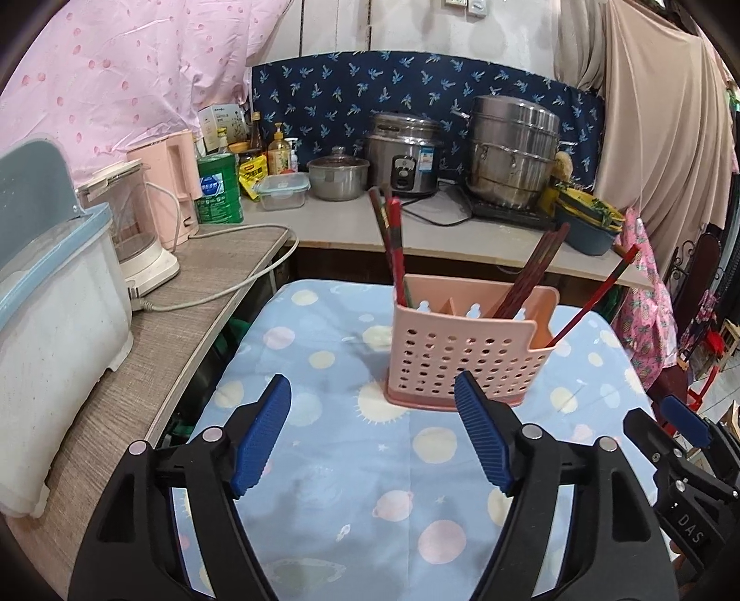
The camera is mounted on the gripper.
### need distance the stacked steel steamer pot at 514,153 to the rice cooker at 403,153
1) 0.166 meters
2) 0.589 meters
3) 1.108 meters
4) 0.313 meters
4

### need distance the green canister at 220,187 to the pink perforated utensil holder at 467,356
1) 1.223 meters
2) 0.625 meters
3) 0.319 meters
2

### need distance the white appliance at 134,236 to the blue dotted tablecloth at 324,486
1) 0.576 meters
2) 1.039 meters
1

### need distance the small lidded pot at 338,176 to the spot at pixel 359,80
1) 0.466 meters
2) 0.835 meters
1

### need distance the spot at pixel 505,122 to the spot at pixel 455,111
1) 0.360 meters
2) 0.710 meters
1

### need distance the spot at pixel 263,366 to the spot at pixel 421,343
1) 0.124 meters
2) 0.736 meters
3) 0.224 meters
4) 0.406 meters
3

